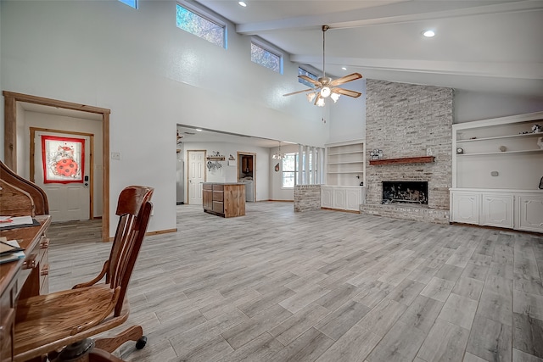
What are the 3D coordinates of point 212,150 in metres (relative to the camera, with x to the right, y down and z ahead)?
(-2.59, -1.34, 9.78)

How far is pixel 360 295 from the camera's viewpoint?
206cm

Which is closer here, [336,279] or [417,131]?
[336,279]

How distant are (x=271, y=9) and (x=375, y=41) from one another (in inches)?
84.4

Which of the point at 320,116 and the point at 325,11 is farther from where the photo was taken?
the point at 320,116

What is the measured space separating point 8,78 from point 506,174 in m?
9.14

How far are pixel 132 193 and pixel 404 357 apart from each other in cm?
184

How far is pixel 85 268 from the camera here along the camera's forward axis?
264cm

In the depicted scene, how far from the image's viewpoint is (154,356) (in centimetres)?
135

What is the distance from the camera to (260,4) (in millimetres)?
4301

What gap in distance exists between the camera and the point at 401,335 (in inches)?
60.6

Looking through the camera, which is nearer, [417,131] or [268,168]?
[417,131]

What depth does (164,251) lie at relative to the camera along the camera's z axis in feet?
10.8

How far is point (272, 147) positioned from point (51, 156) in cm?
805

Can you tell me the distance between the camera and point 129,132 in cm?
398

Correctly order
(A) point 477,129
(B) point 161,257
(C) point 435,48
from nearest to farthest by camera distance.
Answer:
1. (B) point 161,257
2. (C) point 435,48
3. (A) point 477,129

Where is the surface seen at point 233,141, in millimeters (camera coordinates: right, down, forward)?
(-1616, -1707, 9547)

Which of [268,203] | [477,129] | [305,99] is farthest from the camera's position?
[268,203]

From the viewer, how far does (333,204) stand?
7.78 m

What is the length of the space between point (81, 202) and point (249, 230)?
467 cm

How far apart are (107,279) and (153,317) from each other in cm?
65

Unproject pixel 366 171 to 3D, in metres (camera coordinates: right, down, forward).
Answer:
(3.08, -0.30, 7.19)

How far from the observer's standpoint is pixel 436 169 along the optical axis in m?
5.87
